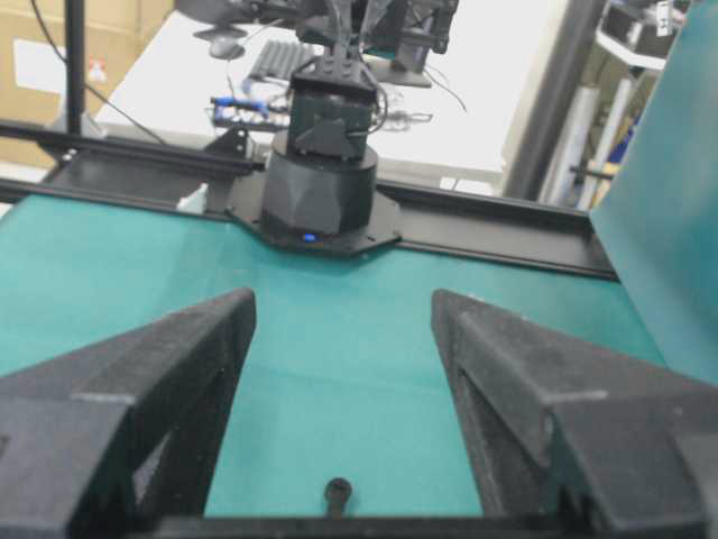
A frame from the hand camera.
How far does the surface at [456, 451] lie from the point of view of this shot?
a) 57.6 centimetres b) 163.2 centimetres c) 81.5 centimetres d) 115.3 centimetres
a
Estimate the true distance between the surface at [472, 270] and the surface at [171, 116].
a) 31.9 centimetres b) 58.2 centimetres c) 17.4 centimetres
b
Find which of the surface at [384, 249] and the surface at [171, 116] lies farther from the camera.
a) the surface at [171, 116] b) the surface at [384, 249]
a
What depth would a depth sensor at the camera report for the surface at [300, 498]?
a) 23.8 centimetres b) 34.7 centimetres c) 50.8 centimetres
c
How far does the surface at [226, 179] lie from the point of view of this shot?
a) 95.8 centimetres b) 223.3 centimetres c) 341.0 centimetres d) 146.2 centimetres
a
